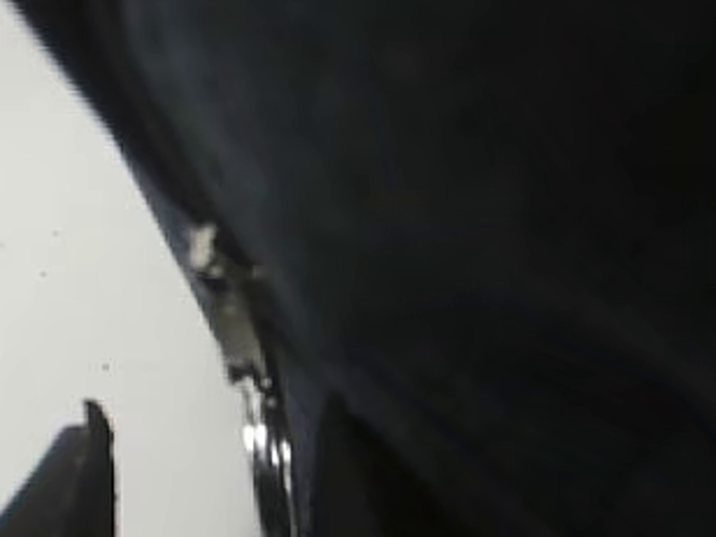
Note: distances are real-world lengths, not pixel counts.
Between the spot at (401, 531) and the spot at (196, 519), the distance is 9.7 centimetres.
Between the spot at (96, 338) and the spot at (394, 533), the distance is 12.3 centimetres.
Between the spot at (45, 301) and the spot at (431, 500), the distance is 12.9 centimetres.
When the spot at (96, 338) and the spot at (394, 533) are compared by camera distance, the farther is the spot at (96, 338).
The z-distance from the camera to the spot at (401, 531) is 9.4 centimetres.
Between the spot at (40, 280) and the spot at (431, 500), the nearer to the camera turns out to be the spot at (431, 500).
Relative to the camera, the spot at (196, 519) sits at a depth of 18.4 centimetres.
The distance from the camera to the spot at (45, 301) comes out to 21.1 centimetres.
